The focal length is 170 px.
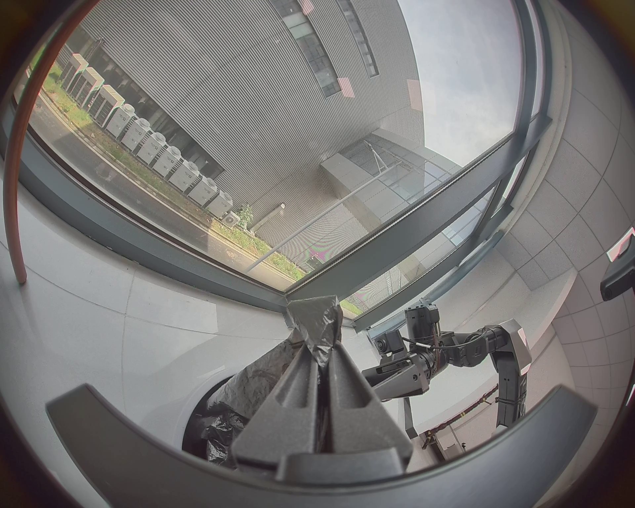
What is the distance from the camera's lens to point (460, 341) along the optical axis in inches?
8.78

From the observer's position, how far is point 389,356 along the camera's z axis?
22.5cm

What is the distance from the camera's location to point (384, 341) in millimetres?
230

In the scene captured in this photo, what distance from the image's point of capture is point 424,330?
0.774 feet

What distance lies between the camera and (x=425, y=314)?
240mm

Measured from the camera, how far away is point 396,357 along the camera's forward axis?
21.2cm
